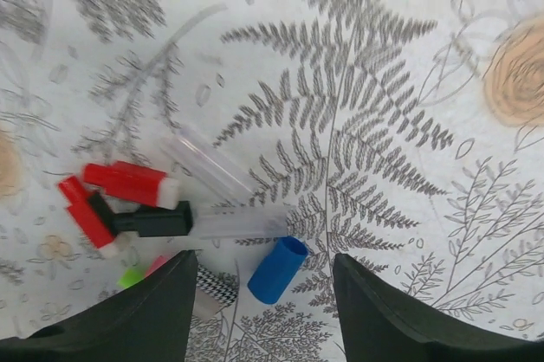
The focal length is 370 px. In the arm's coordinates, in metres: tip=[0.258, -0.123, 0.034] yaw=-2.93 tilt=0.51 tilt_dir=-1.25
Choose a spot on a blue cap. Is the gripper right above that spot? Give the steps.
Blue cap: at (277, 269)
Going straight down, the gripper lands at: (270, 232)
Error right in the image ≈ 0.003 m
Error up in the image ≈ -0.013 m
Image right, in the arm's axes = (cos(yaw), sin(yaw)) = (cos(-2.93), sin(-2.93)) = (-0.978, -0.210)
Image up, in the arm's axes = (-sin(yaw), cos(yaw)) = (0.210, -0.978)
Move = error right · image right + error up · image up = 0.003 · (-0.978, -0.210) + (-0.013) · (0.210, -0.978) = (-0.006, 0.012) m
New position = tip + move = (0.258, -0.123) + (-0.006, 0.012) = (0.252, -0.111) m
Distance to move = √((-0.006)² + 0.012²) = 0.013 m
Lined up (within 0.02 m)? 0.013 < 0.02, so yes
